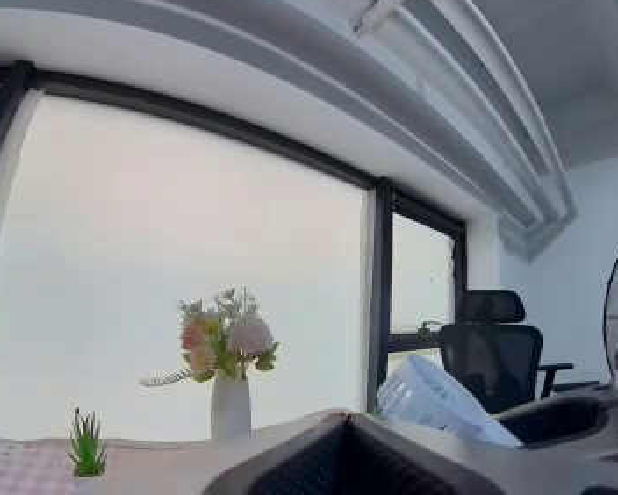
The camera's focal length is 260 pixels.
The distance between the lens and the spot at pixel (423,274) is 161.0 centimeters.
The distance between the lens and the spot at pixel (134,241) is 86.8 centimeters.
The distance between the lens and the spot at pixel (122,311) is 80.4 centimeters.
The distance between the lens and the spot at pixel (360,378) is 123.0 centimeters.
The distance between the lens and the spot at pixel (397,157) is 122.0 centimeters.
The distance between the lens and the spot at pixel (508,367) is 97.3 centimeters.
